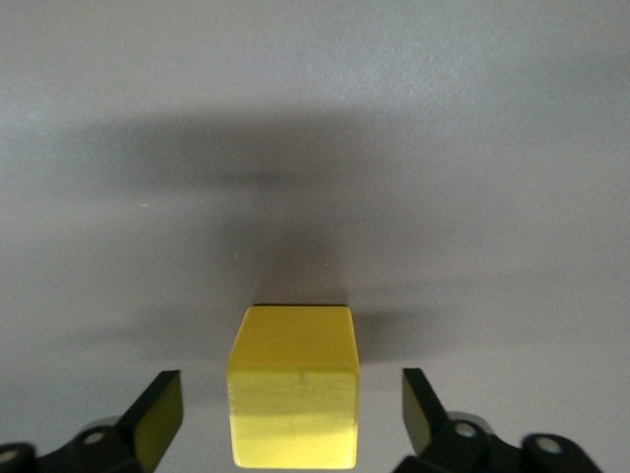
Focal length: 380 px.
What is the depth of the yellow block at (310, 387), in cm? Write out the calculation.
Actual size ~ 4.8 cm
Opposite edges: (227, 386), (357, 388)
Apparent size = sqrt((357 - 227)**2 + (388 - 386)**2) = 130 px
Distance = focal length * actual size / apparent size = 380 * 4.8 / 130 = 14.0 cm
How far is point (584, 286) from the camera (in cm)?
17.8
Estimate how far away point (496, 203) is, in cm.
16.7
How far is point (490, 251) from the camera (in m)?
0.174
